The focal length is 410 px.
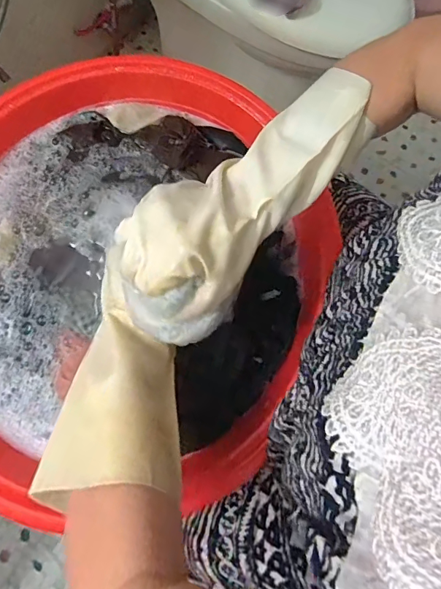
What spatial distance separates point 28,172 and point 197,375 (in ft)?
1.152

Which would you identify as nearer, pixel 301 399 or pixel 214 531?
pixel 301 399

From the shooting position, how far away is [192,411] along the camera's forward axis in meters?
0.520

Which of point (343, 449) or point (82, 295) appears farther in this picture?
point (82, 295)

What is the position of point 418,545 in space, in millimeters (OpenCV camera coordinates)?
(69, 81, 186)

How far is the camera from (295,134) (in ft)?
1.096

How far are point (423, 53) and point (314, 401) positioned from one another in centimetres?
28.2

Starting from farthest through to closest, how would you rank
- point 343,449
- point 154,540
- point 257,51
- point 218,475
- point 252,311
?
point 257,51 > point 252,311 > point 218,475 > point 154,540 > point 343,449

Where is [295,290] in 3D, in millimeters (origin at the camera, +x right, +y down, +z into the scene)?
(91, -15, 546)

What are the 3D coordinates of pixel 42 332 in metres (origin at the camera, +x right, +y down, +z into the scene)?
(-0.220, 0.036, 0.538)

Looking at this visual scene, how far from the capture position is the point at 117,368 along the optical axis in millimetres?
364

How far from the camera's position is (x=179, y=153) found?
55.1cm

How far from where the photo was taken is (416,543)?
0.187m

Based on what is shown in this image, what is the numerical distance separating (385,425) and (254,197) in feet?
0.594

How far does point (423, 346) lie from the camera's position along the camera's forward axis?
0.764ft

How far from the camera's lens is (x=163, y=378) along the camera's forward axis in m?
0.405

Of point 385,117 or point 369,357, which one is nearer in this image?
point 369,357

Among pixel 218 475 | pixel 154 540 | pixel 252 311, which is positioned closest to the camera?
pixel 154 540

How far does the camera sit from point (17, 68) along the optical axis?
3.123 ft

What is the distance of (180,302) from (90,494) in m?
0.133

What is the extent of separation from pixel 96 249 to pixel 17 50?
2.534 feet

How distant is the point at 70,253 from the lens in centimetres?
54.7

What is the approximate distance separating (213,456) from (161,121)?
41.9 cm
